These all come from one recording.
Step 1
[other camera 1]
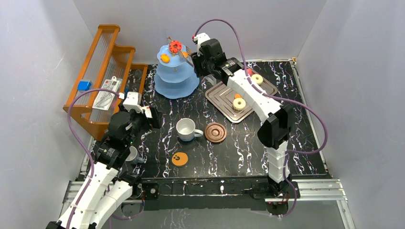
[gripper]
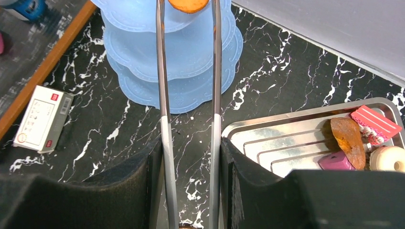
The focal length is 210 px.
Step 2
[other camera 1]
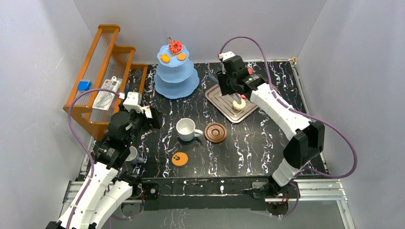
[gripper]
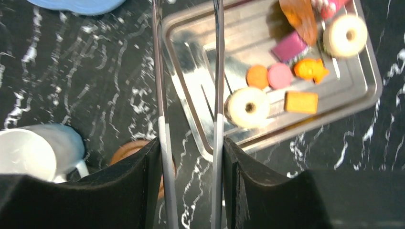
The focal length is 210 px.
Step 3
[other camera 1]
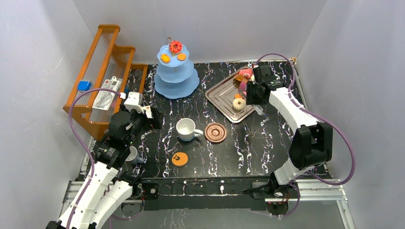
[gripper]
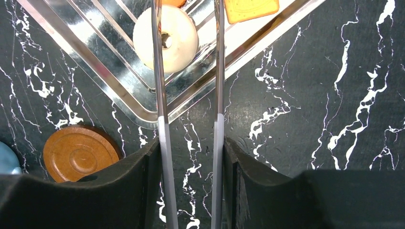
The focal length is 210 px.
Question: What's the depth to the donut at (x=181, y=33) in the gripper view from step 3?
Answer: 21.0 centimetres

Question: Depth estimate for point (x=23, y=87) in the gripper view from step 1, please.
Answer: 41.2 centimetres

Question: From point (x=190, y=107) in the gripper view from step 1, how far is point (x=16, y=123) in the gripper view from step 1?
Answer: 34.2 centimetres

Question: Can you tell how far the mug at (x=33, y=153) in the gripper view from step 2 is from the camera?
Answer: 28.3 centimetres

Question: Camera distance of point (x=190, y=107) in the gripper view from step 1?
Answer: 38.9 centimetres

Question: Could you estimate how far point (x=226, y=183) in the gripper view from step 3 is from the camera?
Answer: 12.2 centimetres

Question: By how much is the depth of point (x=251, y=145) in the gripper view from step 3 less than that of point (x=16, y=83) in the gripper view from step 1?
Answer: 13.0 centimetres

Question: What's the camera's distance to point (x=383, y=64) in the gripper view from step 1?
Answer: 40.8 centimetres

